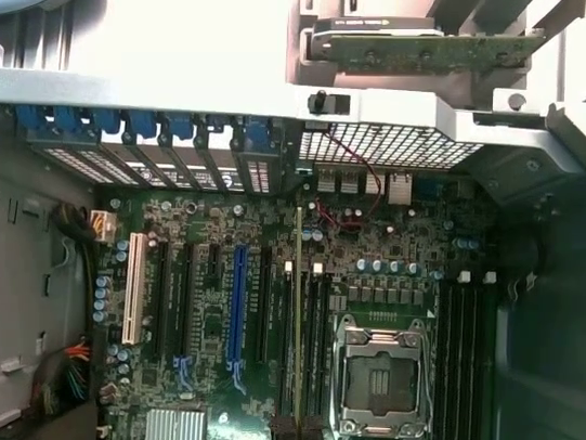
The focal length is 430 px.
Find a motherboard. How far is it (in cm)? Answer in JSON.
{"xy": [340, 308], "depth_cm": 34.2}
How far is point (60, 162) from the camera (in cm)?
28.0
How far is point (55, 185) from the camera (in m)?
0.29
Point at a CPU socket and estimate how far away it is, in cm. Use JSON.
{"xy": [379, 390], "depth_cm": 33.6}
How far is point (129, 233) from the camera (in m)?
0.35
